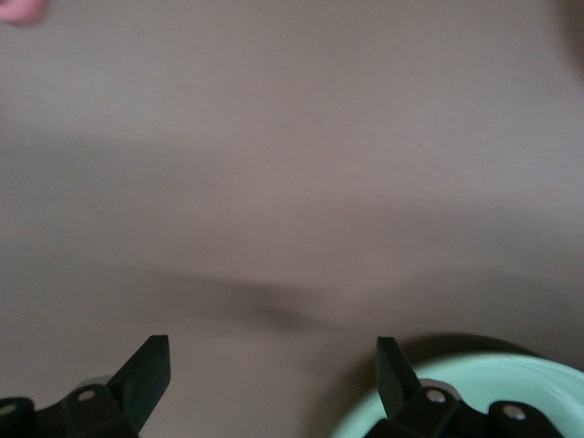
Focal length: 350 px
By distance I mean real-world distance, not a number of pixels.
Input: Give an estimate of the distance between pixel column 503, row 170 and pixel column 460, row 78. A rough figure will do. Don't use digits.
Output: Six centimetres.
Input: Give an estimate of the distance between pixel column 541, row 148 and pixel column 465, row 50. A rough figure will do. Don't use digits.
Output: Seven centimetres.
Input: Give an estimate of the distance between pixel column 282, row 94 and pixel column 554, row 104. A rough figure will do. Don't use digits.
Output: Fifteen centimetres.
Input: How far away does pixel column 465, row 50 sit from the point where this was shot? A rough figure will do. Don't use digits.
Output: Nineteen centimetres.
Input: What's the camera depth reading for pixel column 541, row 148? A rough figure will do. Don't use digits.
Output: Twenty centimetres.
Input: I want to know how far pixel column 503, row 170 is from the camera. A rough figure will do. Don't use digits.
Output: Twenty centimetres.
